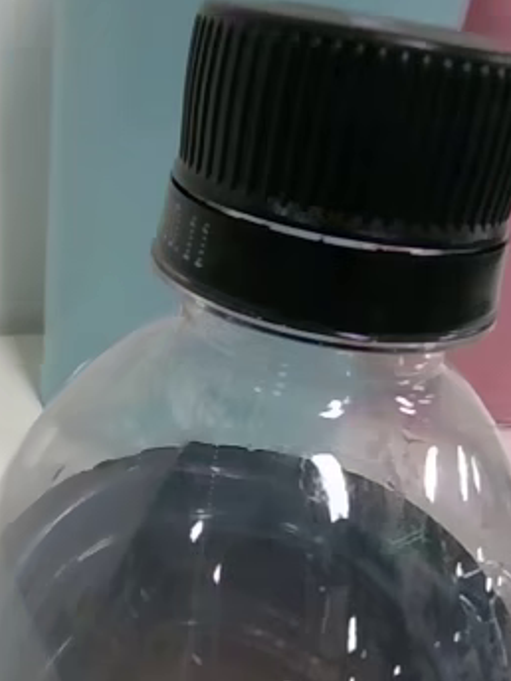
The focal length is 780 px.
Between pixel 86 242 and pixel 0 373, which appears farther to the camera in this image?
pixel 0 373

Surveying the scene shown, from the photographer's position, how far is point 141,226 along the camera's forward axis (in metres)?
0.289

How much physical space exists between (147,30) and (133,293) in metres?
0.091

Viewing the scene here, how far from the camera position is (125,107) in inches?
10.86

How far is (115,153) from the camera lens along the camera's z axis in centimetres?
28.4

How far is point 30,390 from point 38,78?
0.148 meters

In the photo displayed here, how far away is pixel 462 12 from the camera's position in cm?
28.9

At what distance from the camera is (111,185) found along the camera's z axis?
0.289 metres

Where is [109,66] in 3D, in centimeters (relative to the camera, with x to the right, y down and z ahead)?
(-5.0, -9.2, 27.4)

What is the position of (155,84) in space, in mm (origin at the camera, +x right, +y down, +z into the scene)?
(-33, -84, 268)

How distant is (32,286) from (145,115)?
17.7 centimetres

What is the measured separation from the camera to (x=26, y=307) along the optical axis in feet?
1.400

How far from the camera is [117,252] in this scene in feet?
0.977

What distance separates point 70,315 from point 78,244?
0.032 m

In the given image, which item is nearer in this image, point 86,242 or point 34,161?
point 86,242

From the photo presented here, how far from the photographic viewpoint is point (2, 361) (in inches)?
15.65

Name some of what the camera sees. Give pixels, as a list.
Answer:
- bottle (266, 588)
